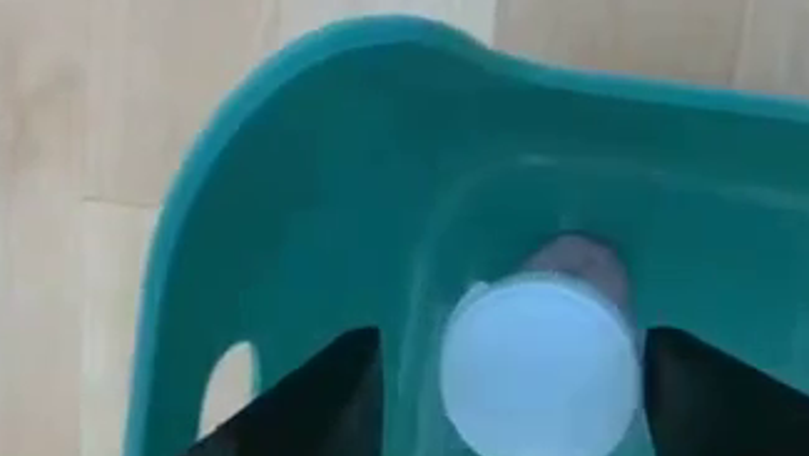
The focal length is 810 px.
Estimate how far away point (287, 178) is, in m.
0.107
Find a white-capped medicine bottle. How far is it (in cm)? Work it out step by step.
Location: (541, 372)
Edges: (439, 376), (638, 376)
Size in the image = 638 - 439 = 199 px
Real size: about 2.5 cm
Depth = focal length * real size / size in the image = 810 * 2.5 / 199 = 10.2 cm
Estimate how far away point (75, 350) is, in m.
0.194
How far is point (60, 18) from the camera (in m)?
0.183
